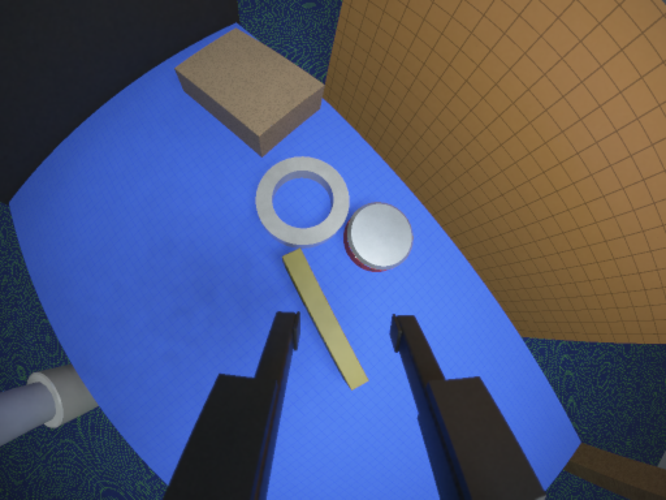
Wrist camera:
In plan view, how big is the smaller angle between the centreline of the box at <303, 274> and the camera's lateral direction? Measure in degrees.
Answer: 63
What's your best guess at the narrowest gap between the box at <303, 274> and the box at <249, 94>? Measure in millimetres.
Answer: 143
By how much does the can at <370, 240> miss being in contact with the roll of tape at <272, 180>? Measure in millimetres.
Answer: 5
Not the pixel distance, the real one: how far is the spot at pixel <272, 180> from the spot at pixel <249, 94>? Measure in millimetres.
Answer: 121
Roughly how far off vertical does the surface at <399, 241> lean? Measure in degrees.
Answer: 90
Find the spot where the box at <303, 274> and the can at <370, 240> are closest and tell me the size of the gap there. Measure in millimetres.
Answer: 55
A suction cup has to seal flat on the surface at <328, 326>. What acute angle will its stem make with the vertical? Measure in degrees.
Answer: 1
